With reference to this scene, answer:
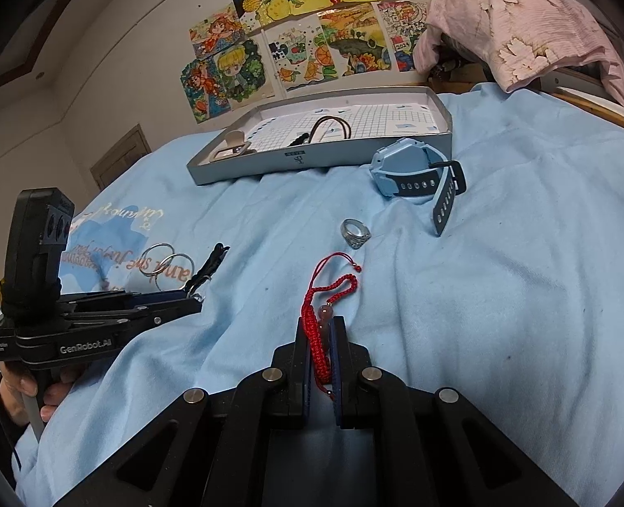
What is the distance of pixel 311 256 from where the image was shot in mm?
140

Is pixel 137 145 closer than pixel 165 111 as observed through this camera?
No

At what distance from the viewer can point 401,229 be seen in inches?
5.25

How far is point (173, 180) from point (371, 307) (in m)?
0.399

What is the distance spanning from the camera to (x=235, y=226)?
21.0 cm

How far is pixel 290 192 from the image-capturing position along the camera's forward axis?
0.233 meters

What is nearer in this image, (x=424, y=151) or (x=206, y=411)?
(x=206, y=411)

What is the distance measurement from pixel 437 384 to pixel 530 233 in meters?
0.075

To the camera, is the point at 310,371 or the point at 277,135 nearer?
the point at 310,371

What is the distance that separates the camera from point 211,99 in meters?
1.121

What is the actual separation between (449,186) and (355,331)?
0.102m

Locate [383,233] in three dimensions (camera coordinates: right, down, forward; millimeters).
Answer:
(40, -11, 139)

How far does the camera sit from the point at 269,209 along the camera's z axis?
213mm

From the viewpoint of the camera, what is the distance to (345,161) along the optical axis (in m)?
0.249

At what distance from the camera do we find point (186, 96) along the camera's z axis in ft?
3.669

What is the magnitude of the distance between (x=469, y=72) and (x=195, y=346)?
3.098 ft

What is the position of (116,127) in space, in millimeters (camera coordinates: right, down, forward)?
(-1448, -949, 1290)

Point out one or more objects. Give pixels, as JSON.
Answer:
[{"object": "blue watch", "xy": [412, 173]}, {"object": "red braided cord bracelet", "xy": [315, 331]}]
